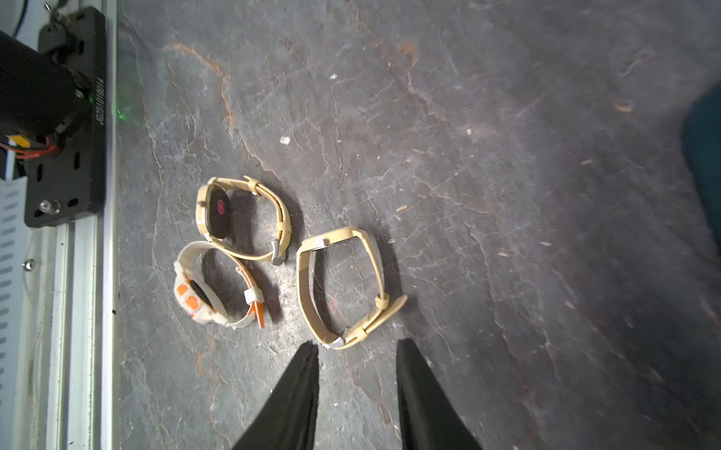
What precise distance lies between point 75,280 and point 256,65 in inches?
8.80

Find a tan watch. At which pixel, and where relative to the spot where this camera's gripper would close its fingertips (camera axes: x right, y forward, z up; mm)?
(304, 288), offset (-32, 64, 10)

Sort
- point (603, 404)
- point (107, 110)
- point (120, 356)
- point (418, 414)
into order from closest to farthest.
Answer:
point (418, 414) → point (603, 404) → point (120, 356) → point (107, 110)

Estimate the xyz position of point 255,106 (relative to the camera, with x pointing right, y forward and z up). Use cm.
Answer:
(-8.1, 20.6, 8.6)

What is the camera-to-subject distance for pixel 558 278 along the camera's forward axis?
14.7 cm

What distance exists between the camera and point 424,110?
0.589 ft

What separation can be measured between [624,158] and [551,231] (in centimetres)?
6.0

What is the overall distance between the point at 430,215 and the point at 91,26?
36.0cm

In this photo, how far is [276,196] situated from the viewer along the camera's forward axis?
173mm

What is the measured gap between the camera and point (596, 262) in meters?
0.145

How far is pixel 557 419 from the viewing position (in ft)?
0.445

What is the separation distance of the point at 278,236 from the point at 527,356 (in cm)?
16.2

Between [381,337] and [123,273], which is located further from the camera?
[123,273]

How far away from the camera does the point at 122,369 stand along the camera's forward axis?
0.609 feet

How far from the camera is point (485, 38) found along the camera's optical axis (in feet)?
0.593

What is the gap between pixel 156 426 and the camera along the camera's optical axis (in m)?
0.174

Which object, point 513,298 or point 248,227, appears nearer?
point 513,298

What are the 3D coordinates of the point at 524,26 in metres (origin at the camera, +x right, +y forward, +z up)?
(0.119, 0.177, 0.127)
